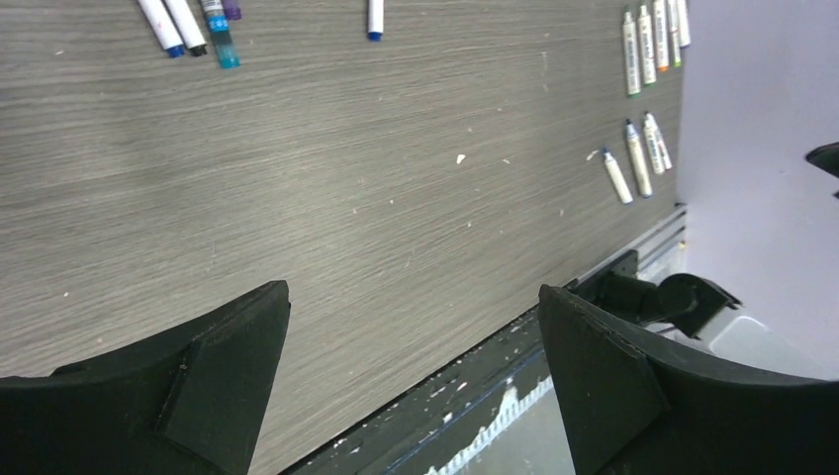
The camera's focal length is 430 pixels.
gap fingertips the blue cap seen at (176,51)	18.7 centimetres.
